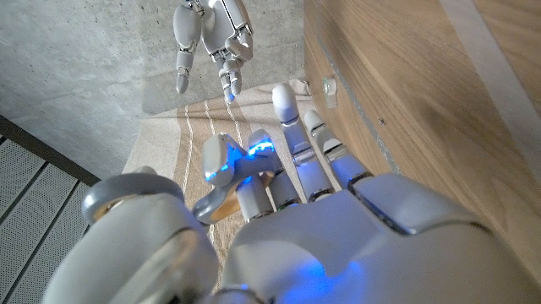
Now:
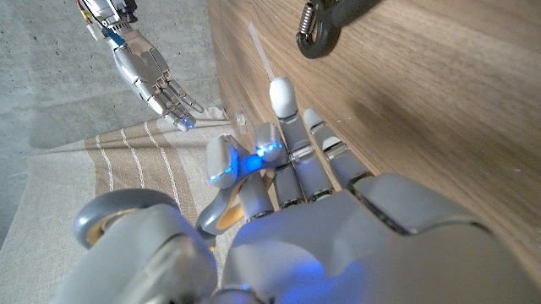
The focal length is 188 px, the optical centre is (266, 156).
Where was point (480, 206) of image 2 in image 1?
out of view
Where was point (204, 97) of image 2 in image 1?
[286, 68]
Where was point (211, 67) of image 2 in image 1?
[298, 29]
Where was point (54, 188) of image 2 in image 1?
[151, 148]
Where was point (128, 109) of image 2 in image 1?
[212, 80]
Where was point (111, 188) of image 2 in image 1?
[188, 156]
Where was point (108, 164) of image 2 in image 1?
[191, 132]
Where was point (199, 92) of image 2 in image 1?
[280, 61]
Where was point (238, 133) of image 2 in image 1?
[322, 106]
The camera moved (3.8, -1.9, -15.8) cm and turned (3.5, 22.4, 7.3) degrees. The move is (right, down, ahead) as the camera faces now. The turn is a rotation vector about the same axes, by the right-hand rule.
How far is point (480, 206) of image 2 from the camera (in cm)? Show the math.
In image 1: out of view, so can't triangulate
Depth ≈ 13.1 cm
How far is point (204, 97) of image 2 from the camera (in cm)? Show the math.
In image 1: (286, 68)
Lens distortion: small, but non-square pixels can throw off triangulation
Depth ≈ 104.1 cm
